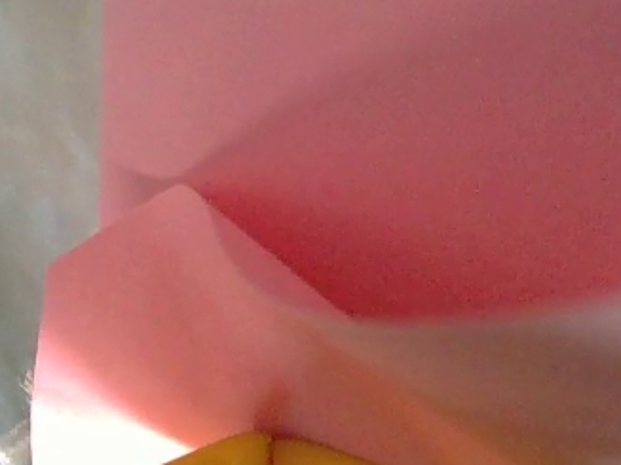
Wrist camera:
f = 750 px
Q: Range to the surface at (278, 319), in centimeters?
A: Maybe 7.9 centimeters.
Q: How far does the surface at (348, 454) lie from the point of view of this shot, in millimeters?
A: It's roughly 85 millimeters from the lens.
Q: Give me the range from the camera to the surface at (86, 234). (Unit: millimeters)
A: That's 109 millimeters.
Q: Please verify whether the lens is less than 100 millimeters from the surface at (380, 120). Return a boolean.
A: true
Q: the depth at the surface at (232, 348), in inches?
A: It's 3.3 inches away.
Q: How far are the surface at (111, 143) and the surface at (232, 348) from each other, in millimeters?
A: Close to 31 millimeters.
